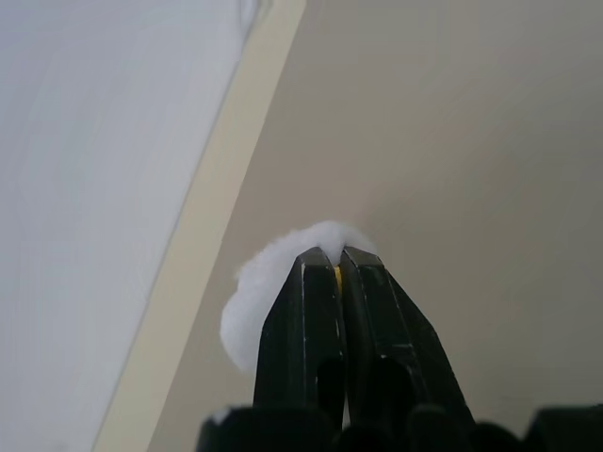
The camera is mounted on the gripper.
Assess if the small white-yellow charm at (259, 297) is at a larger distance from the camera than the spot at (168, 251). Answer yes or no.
No
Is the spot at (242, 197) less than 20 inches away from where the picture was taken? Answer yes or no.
Yes
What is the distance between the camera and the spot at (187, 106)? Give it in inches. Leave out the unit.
19.8
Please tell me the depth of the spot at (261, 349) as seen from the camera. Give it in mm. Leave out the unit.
65
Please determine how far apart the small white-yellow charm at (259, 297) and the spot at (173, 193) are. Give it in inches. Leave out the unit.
17.2
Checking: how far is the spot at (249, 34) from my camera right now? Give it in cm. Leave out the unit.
48.1
